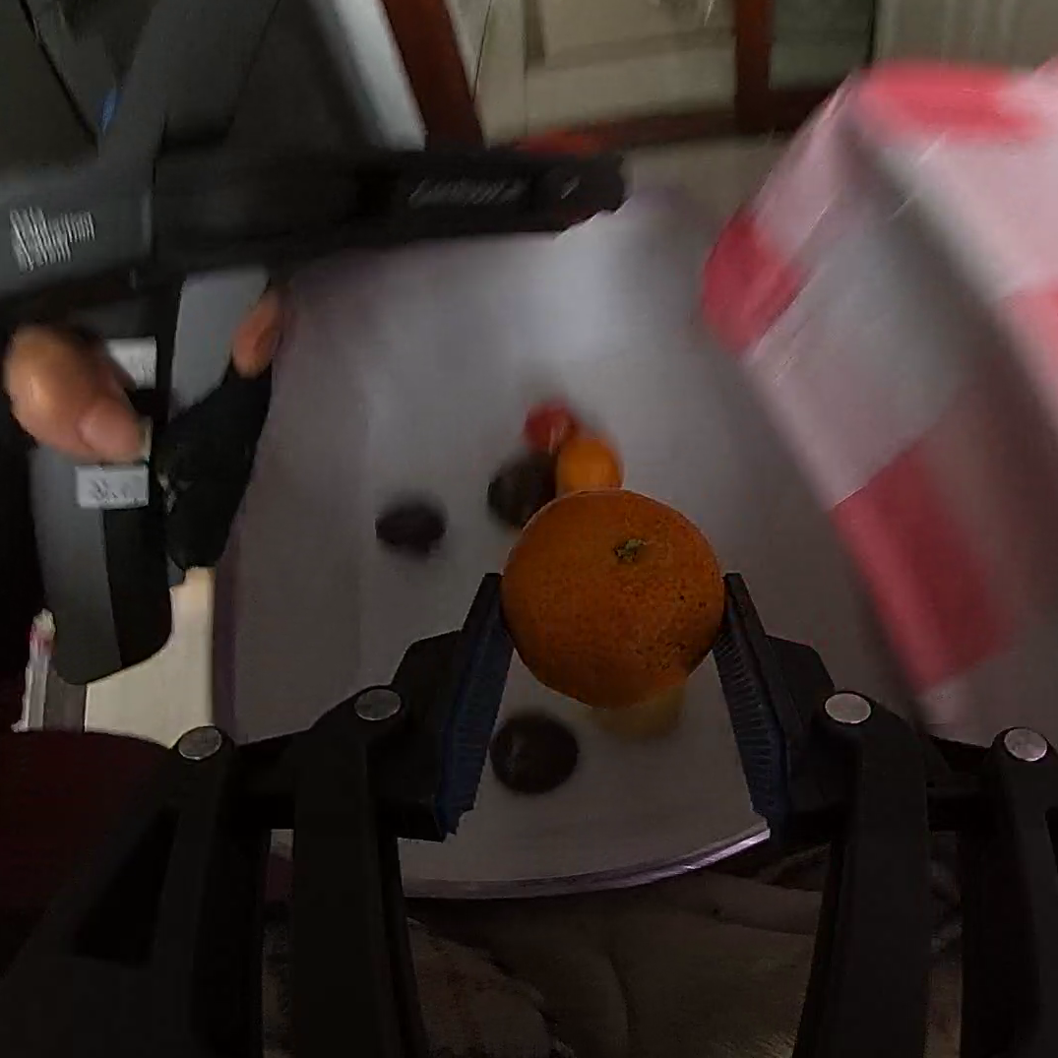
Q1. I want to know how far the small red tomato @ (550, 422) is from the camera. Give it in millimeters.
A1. The small red tomato @ (550, 422) sits 338 mm from the camera.

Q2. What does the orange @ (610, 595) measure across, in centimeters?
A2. To grasp the orange @ (610, 595), the gripper must open about 4.0 cm.

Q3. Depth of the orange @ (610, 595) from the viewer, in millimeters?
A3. Relative to the camera, the orange @ (610, 595) sits at a depth of 98 mm.

